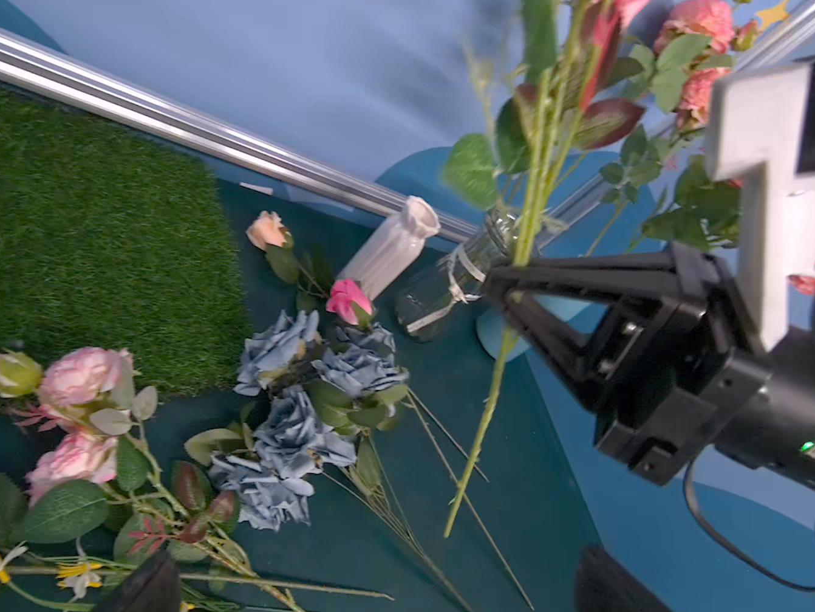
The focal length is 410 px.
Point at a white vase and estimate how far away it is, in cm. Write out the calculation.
Location: (394, 244)
Edges: (374, 232), (410, 263)
Size in the image = sqrt((410 - 374)^2 + (263 - 232)^2) = 48 px
True size: about 5.5 cm
Depth = focal length * true size / size in the image = 410 * 5.5 / 48 = 47.0 cm
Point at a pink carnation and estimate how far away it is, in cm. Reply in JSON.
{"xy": [702, 16], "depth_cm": 44.4}
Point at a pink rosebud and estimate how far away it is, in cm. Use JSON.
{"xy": [82, 457], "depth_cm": 28.2}
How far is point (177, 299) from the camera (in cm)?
41.6
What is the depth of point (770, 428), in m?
0.152
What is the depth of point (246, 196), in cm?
54.6
